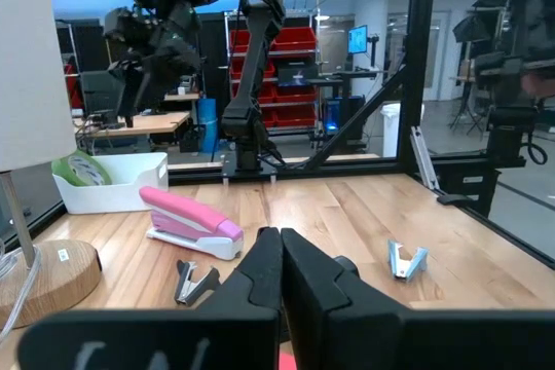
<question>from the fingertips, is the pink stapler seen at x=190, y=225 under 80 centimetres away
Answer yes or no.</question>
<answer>yes</answer>
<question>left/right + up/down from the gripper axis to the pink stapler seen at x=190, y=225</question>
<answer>9.8 centimetres left, 15.6 centimetres down</answer>
